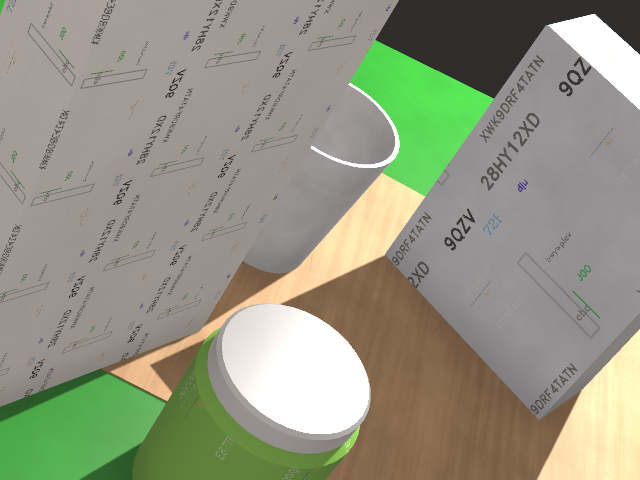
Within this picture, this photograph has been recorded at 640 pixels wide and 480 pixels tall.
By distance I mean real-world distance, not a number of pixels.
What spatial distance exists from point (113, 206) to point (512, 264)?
33.4cm

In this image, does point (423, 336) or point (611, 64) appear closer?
point (611, 64)

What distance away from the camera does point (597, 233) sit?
752 mm

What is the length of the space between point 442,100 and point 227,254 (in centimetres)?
43.7

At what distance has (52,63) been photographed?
46.8 cm

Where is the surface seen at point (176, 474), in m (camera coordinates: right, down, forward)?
(-0.070, 0.114, 0.592)

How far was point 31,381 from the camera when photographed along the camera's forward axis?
0.631 meters

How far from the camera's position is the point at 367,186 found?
0.755 meters

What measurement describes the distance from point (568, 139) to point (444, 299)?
15.4 centimetres

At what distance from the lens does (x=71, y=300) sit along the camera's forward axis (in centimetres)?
59.2

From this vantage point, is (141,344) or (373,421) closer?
(141,344)

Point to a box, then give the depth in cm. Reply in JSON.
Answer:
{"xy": [541, 218], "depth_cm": 77.5}

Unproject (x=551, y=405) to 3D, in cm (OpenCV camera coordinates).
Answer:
(15.4, 11.0, 80.7)

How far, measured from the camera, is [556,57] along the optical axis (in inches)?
29.13

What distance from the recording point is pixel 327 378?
587 millimetres

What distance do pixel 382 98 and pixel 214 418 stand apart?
0.506m

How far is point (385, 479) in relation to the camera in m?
0.717

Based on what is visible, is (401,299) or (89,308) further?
(401,299)
